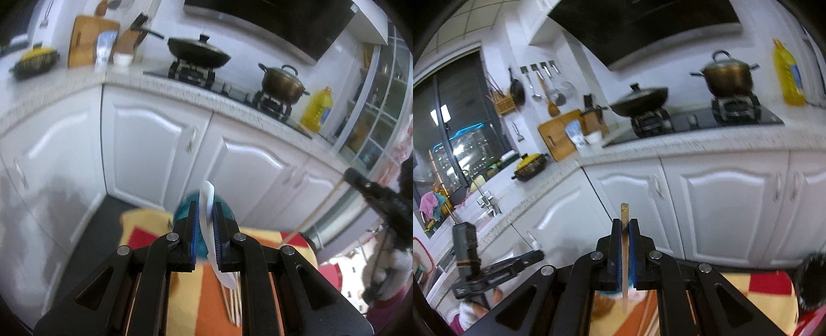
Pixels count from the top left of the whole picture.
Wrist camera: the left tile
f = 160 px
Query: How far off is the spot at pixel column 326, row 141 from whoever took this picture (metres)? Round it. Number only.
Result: 0.85
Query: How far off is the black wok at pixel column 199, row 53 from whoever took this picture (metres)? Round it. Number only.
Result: 0.55
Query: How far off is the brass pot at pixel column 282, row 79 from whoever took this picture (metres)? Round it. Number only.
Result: 0.59
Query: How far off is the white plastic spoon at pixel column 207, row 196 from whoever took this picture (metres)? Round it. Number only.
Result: 0.13
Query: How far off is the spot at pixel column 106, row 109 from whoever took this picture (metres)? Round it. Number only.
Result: 0.53
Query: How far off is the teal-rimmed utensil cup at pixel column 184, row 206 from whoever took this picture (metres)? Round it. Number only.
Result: 0.26
